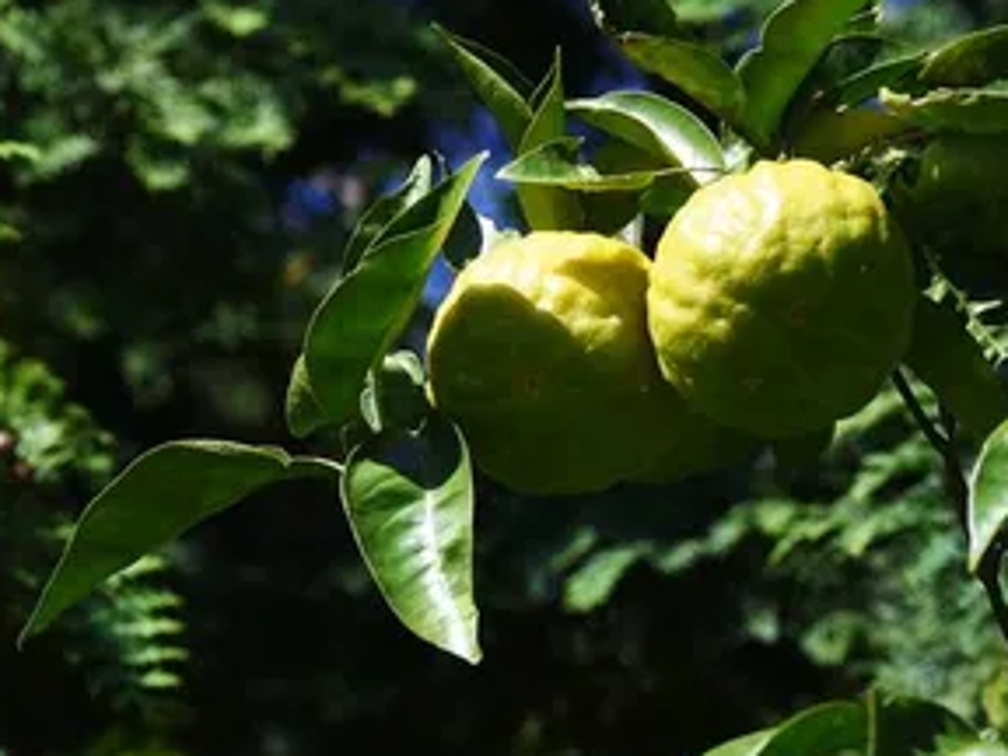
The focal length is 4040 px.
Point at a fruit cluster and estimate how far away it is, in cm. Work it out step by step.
Location: (677, 334)
Edges: (439, 404), (911, 264)
Size in the image = √((911 - 439)² + (404 - 264)²) = 492 px
Physical size ≈ 13.0 cm
Distance from the camera = focal length · physical size / size in the image = 4040 · 13.0 / 492 = 106.7 cm
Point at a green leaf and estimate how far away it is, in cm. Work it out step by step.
Location: (159, 512)
Edges: (15, 642), (320, 460)
Size in the image = √((320 - 15)² + (642 - 460)²) = 355 px
Physical size ≈ 9.2 cm
Distance from the camera = focal length · physical size / size in the image = 4040 · 9.2 / 355 = 104.7 cm
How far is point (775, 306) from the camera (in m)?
1.04
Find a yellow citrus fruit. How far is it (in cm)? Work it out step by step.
Location: (782, 299)
Edges: (726, 425), (834, 173)
Size in the image = √((834 - 726)² + (425 - 173)²) = 274 px
Physical size ≈ 7.2 cm
Distance from the camera = focal length · physical size / size in the image = 4040 · 7.2 / 274 = 106.2 cm
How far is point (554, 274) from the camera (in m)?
1.07
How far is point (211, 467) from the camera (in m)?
1.05
